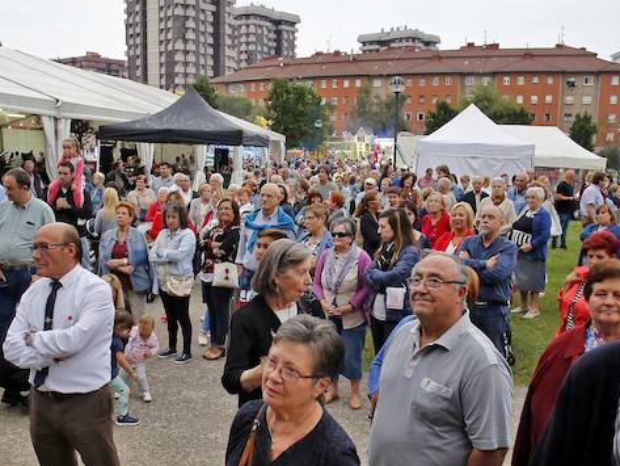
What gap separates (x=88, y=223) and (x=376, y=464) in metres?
6.78

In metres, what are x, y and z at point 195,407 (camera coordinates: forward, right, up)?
(5.81, -1.05, -1.60)

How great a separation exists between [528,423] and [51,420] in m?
2.34

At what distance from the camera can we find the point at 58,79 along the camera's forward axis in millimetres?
18781

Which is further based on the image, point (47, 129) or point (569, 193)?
point (569, 193)

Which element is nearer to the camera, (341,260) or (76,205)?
(341,260)

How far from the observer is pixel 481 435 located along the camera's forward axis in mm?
2416

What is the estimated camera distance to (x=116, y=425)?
533 centimetres

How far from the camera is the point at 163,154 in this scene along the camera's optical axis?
1138 inches

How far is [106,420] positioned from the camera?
10.9 ft

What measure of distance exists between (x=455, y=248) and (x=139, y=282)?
3.42m

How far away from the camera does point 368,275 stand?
5.74 metres

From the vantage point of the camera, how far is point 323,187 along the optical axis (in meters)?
11.7

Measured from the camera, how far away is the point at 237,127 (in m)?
13.4

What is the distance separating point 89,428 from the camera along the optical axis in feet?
10.6

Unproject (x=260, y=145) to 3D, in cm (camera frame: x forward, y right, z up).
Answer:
(1595, -123, 212)

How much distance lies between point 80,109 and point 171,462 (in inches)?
467

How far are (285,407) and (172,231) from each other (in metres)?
5.32

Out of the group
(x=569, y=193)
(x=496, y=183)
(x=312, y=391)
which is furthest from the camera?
(x=569, y=193)

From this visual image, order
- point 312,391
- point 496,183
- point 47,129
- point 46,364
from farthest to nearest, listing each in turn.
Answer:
1. point 47,129
2. point 496,183
3. point 46,364
4. point 312,391

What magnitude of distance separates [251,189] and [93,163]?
5508 mm

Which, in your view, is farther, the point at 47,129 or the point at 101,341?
the point at 47,129

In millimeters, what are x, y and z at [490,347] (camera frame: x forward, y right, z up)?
(2588, 720, -458)
